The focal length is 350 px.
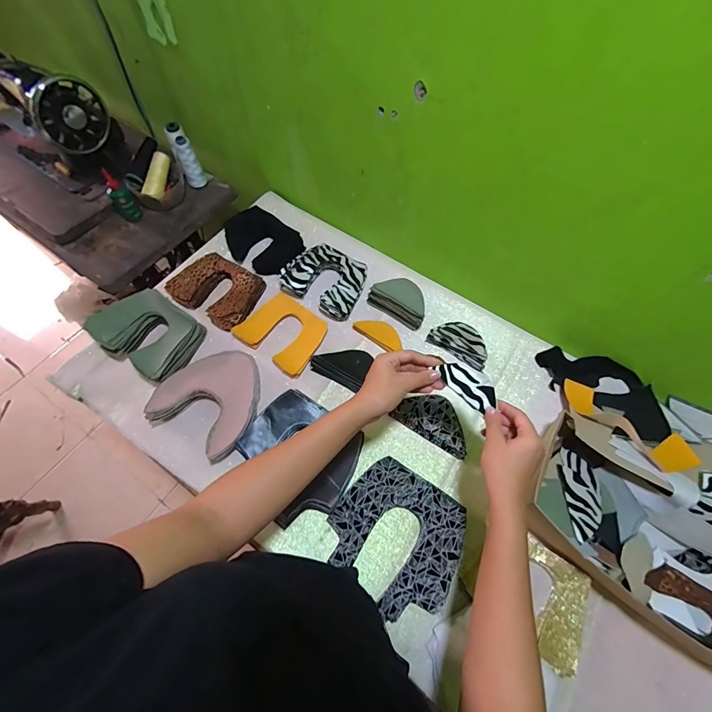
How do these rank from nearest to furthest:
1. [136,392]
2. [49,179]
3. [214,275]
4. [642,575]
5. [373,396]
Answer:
[373,396], [642,575], [136,392], [214,275], [49,179]

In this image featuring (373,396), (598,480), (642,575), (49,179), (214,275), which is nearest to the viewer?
(373,396)

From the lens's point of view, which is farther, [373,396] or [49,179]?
[49,179]

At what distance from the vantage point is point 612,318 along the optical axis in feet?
1.90

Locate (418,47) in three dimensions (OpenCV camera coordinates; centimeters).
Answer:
(8.2, -40.3, 46.2)

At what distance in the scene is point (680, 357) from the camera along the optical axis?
56.4cm

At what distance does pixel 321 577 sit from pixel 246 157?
2.994 feet

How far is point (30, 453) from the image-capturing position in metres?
1.34

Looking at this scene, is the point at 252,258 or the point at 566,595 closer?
the point at 566,595

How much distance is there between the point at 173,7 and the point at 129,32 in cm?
17.9

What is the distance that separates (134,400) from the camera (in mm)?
656

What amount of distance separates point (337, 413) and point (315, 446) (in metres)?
0.05

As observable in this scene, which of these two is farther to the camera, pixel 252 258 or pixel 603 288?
pixel 252 258

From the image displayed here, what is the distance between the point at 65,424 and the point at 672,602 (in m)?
1.82

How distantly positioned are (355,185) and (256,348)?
1.237ft

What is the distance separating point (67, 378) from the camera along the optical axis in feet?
2.11

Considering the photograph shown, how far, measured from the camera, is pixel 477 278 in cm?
71.1

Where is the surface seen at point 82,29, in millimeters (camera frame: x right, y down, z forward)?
(-760, -906, 982)

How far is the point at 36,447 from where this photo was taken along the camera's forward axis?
53.23 inches

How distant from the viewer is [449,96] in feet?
1.58

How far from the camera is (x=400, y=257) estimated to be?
2.601 feet

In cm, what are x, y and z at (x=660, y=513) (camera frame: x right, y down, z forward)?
(44.4, 23.0, 51.6)

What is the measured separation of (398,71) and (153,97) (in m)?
0.74
